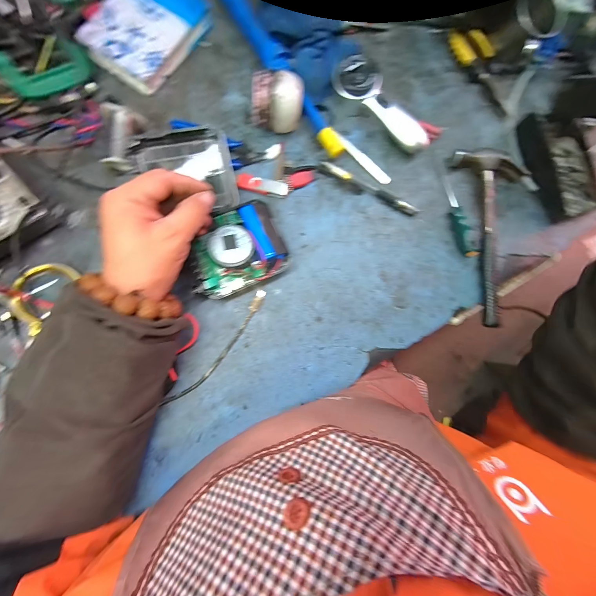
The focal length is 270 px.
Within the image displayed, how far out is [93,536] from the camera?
0.232 metres

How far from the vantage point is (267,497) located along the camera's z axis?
17.2 cm

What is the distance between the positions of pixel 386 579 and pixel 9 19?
63.3 centimetres

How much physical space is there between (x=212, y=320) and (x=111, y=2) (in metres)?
0.423

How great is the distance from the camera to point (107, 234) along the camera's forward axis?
0.752 ft

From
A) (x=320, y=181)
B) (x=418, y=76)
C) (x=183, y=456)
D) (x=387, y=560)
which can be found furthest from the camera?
(x=418, y=76)

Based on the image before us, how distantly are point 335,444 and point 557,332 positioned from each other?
0.222m

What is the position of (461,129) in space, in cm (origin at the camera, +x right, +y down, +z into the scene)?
(24.5, -25.3, 40.1)

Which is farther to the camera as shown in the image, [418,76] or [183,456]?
[418,76]

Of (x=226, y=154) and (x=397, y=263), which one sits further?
(x=397, y=263)

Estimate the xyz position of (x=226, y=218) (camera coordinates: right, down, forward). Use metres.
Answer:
(-0.085, -0.095, 0.320)

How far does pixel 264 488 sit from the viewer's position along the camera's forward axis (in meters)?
0.178

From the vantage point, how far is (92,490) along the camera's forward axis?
224 mm

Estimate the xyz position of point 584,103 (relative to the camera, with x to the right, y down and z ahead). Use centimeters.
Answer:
(36.0, -24.5, 33.6)

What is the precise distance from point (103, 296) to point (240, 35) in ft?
1.328

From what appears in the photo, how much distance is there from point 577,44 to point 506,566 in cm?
70.7

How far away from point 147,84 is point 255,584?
508 mm

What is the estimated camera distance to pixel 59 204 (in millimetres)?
326

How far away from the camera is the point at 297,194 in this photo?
0.353 metres

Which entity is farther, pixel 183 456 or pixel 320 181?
pixel 320 181

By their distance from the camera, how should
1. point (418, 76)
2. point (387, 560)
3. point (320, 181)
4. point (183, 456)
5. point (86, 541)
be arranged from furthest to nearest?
point (418, 76) > point (320, 181) > point (183, 456) > point (86, 541) > point (387, 560)

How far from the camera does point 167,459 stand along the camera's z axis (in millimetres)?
304

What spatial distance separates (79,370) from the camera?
0.697ft
